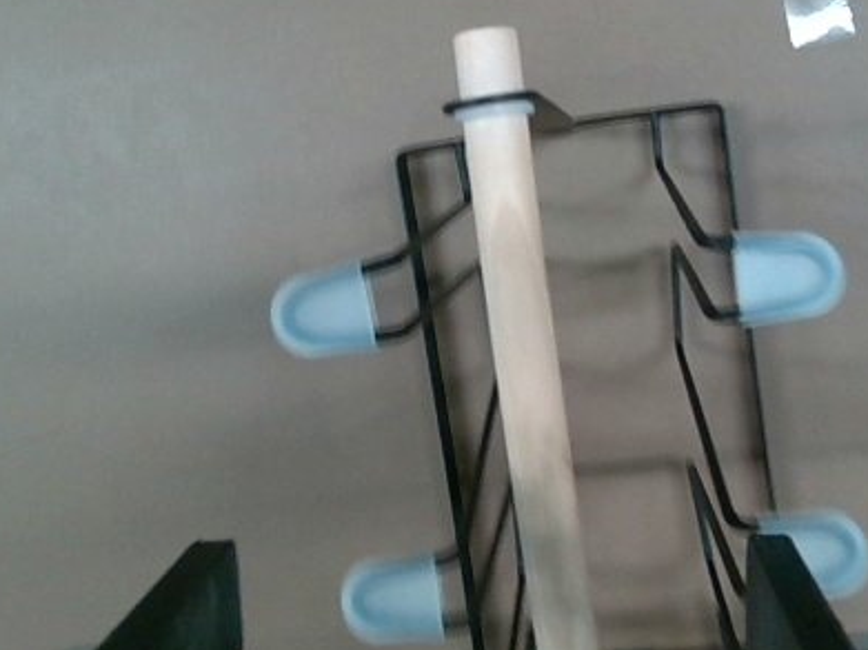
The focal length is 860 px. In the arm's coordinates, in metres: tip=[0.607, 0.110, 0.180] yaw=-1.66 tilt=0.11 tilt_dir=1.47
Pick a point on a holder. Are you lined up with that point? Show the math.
Holder: at (786, 278)
Going straight down, the gripper lands at: (509, 519)
Error right in the image ≈ 0.061 m
Error up in the image ≈ 0.047 m
Image right, in the arm's axes = (cos(yaw), sin(yaw)) = (cos(-1.66), sin(-1.66)) = (-0.089, -0.996)
Image up, in the arm's axes = (-sin(yaw), cos(yaw)) = (0.996, -0.089)
Move = error right × image right + error up × image up = 0.061 × (-0.089, -0.996) + 0.047 × (0.996, -0.089) = (0.041, -0.065) m
New position = tip + move = (0.607, 0.110) + (0.041, -0.065) = (0.648, 0.045) m
Length of the move = √(0.041² + (-0.065)²) = 0.077 m
Lined up (within 0.02 m)? 0.077 ≥ 0.02, so no
